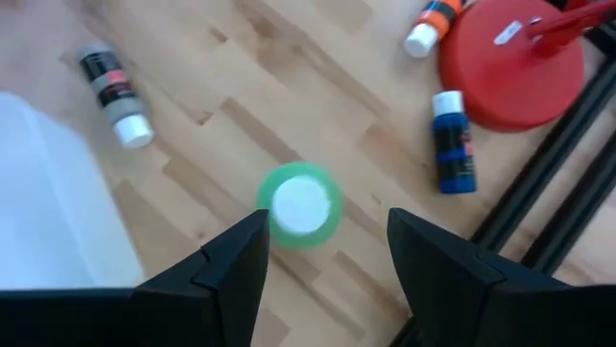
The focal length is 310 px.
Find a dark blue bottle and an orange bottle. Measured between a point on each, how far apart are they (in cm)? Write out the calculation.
Dark blue bottle: pixel (452, 145), depth ≈ 29.5 cm
Orange bottle: pixel (430, 26), depth ≈ 30.9 cm
Gap across the image ≈ 12.0 cm
Depth gap = 30.9 - 29.5 = 1.4 cm
Straight-line distance = √(gap across the image² + depth gap²) = √(12.0² + 1.4²) = 12.1 cm
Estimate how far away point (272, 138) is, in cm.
31.6
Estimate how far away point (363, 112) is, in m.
0.324
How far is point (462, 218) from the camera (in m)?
0.316
